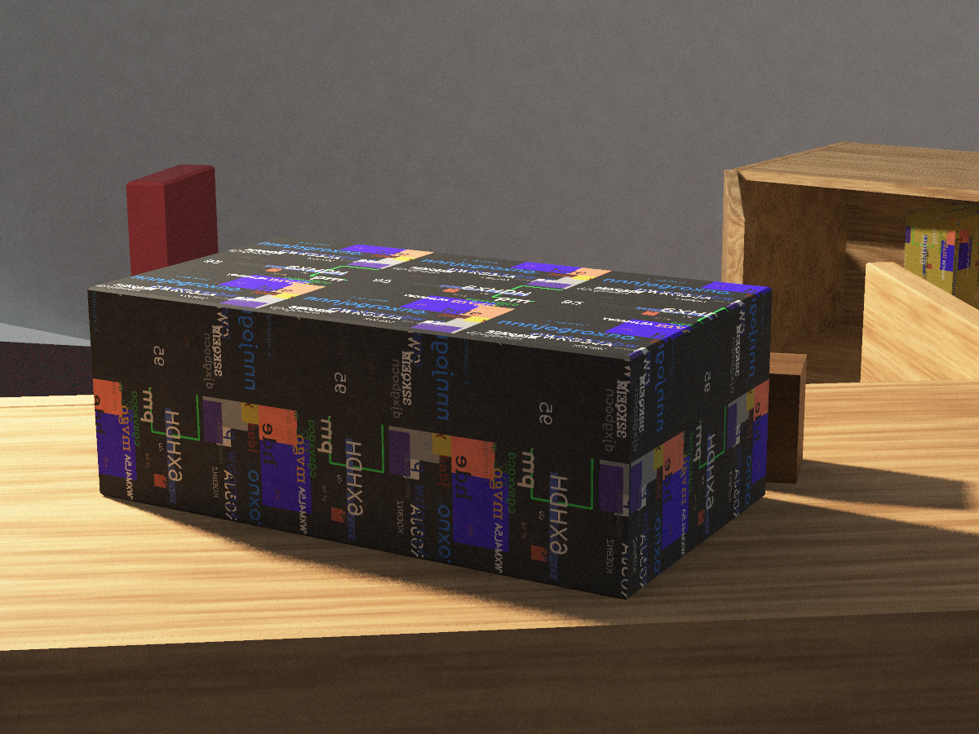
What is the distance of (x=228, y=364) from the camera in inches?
19.32

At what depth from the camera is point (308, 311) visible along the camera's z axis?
47.9cm

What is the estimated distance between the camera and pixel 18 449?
57.1 centimetres

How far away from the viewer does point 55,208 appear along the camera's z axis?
590.7 centimetres

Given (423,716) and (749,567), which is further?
(749,567)

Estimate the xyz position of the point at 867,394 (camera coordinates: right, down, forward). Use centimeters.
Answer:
(13.2, 1.0, 63.0)

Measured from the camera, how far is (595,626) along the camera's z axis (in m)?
0.430

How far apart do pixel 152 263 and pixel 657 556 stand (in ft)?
6.762

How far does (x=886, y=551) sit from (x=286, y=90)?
4.858m

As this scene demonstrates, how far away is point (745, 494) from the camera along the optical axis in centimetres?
50.7

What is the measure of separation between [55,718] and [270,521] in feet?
0.305

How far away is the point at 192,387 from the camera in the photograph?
0.499 meters

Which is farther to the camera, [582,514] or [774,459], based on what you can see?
[774,459]

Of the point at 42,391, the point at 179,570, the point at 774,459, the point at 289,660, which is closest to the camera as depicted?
the point at 289,660

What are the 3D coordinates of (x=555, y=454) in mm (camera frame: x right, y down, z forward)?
(16, 22, 445)

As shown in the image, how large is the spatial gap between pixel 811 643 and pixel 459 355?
0.111m

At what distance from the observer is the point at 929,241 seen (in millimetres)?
1978
